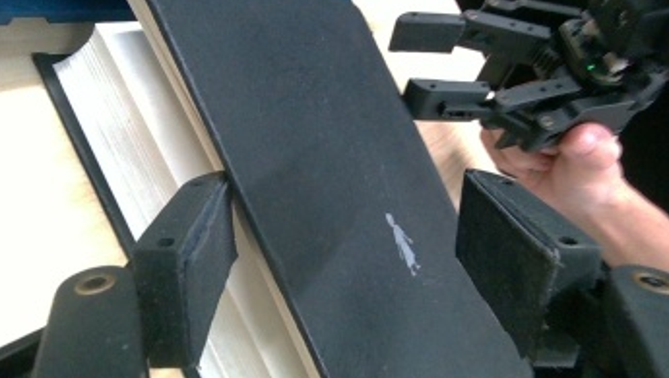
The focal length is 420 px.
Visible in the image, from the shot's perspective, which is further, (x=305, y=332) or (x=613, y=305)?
(x=305, y=332)

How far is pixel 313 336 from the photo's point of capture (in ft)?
0.289

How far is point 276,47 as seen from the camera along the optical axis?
5.26 inches

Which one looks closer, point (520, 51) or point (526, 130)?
point (526, 130)

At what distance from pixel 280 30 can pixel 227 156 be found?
0.241ft

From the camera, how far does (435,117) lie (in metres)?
0.220

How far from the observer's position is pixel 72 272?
11.1 centimetres

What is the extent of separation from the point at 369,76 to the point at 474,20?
8.7 cm

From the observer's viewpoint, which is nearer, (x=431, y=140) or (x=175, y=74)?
(x=175, y=74)

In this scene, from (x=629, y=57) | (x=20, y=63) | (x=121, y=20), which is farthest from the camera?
(x=629, y=57)

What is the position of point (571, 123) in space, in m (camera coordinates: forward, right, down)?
(0.211, 0.115, -0.032)

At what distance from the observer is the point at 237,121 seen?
0.310ft

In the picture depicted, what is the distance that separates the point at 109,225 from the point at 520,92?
0.644 feet

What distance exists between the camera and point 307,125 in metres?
0.129

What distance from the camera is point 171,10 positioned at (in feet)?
0.297

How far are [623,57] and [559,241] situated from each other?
0.639 ft

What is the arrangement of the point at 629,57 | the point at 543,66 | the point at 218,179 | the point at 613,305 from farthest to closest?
the point at 543,66
the point at 629,57
the point at 218,179
the point at 613,305

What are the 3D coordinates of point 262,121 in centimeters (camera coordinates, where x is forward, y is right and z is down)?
(10.3, -1.8, -1.7)

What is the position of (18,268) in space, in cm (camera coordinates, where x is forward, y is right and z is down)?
(10.2, -8.1, 2.0)

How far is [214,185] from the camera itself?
8.2 centimetres

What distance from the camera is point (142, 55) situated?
0.119 meters

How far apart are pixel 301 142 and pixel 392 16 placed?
269 millimetres

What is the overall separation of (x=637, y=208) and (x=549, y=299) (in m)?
0.288
